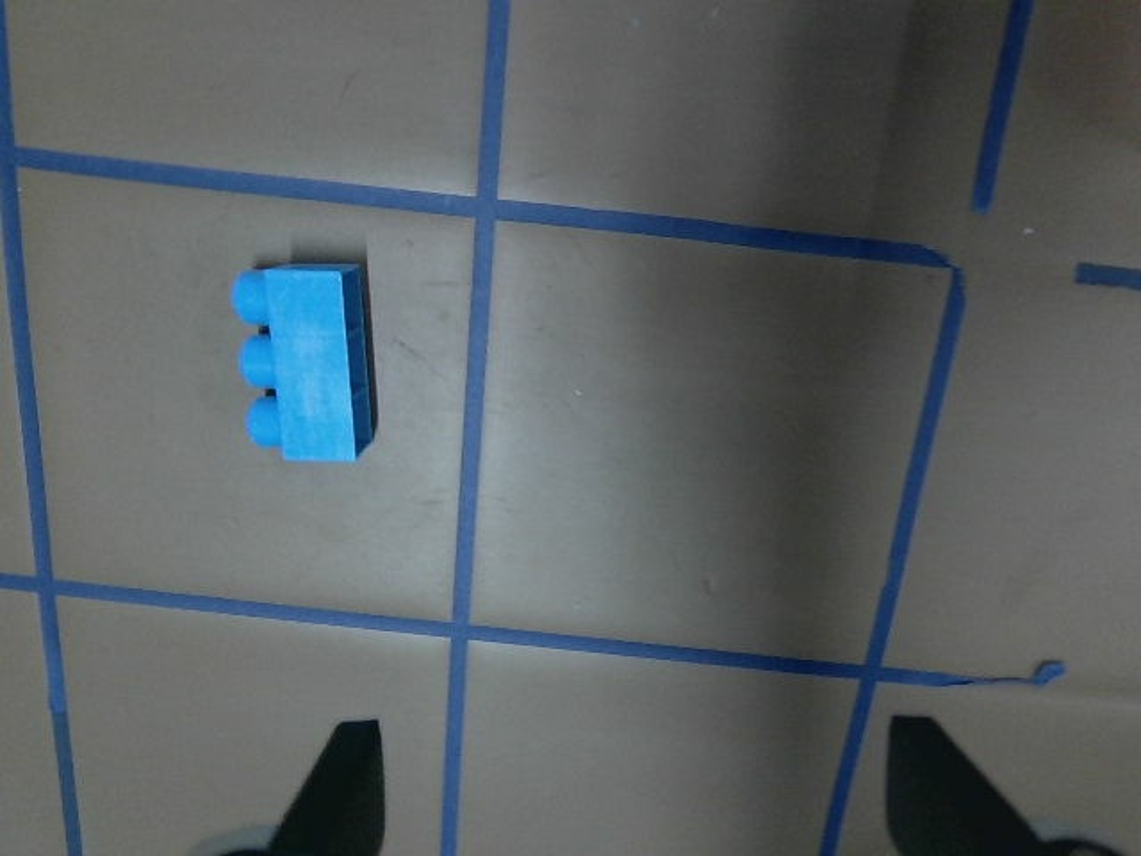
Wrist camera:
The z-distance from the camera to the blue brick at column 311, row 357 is 40.2 centimetres.
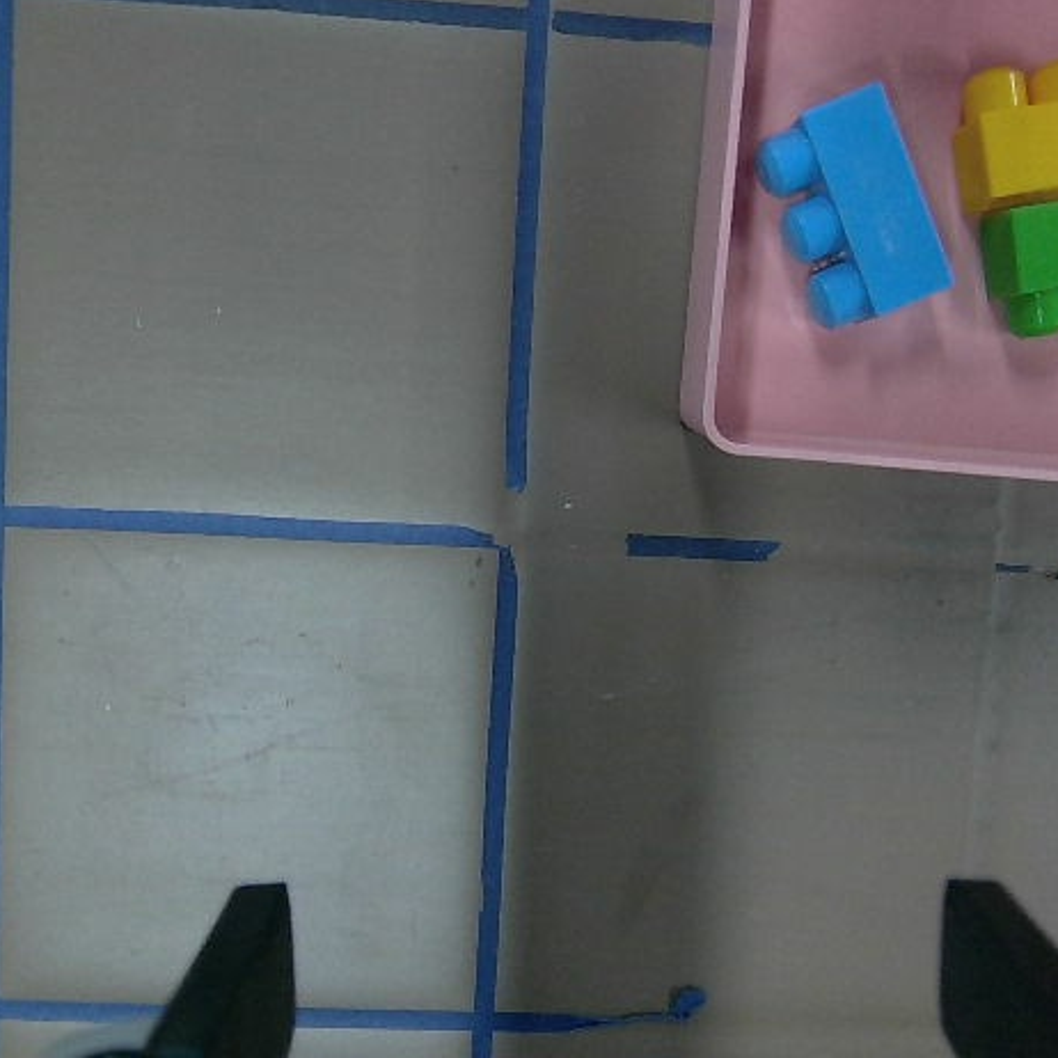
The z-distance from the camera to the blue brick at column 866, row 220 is 46.9 centimetres.
